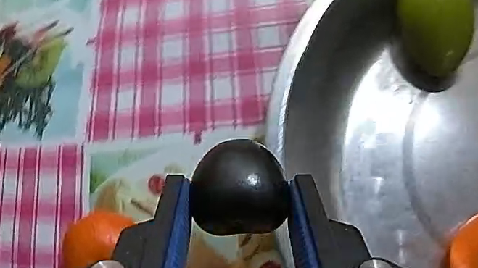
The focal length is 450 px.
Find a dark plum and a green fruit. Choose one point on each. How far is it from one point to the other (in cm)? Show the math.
Dark plum: at (241, 189), depth ≈ 11.0 cm
Green fruit: at (437, 19), depth ≈ 18.5 cm
Offset across the image ≈ 10.4 cm
Depth offset = 18.5 − 11.0 = 7.5 cm
Straight-line distance = √(offset across the image² + depth offset²) = √(10.4² + 7.5²) = 12.8 cm
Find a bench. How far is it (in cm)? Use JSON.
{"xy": [179, 26], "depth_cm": 24.4}
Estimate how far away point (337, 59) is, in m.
0.203
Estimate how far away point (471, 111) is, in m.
0.194
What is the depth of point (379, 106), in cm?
20.3
